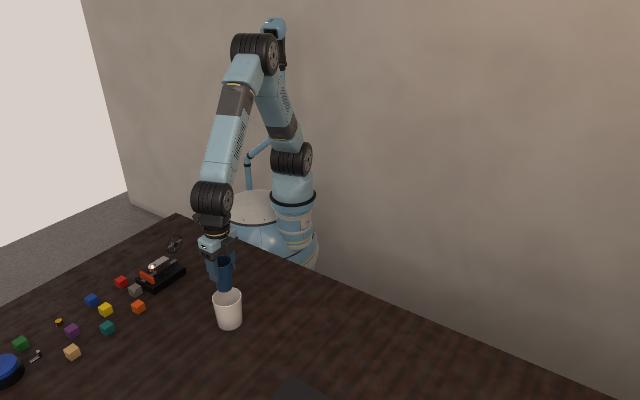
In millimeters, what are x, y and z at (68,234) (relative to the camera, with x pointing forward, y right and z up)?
(2947, -1741, -239)

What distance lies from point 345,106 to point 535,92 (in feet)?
2.491

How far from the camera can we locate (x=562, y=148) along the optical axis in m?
1.468

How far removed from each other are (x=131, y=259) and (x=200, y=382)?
61.1 cm

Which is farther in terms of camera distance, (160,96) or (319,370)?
(160,96)

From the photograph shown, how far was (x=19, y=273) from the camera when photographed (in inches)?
101.52

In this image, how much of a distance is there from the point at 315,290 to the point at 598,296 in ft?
3.617

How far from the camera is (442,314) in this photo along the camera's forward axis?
6.761 feet

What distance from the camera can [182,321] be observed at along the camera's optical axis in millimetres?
1224

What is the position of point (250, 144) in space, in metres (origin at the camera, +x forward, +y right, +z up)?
(2.314, -0.378, 0.302)

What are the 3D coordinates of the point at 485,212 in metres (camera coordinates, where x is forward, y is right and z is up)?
(1.722, 0.669, -0.051)

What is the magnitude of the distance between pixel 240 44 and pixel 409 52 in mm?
744

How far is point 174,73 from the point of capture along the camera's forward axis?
2.420 m

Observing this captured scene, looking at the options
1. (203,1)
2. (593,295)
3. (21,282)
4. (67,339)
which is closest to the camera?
(67,339)

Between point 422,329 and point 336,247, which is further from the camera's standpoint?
point 336,247

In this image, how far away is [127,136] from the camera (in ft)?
9.714

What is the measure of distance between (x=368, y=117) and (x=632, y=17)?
93.9cm

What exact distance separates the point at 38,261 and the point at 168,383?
7.074ft

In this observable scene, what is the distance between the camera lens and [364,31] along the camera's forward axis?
169.0 cm

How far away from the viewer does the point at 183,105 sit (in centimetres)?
249.1

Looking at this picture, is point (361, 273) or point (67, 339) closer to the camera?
point (67, 339)

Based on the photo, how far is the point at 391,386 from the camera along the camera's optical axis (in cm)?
103.9

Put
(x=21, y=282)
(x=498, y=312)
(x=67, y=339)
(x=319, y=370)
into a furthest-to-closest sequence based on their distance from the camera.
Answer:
1. (x=21, y=282)
2. (x=498, y=312)
3. (x=67, y=339)
4. (x=319, y=370)
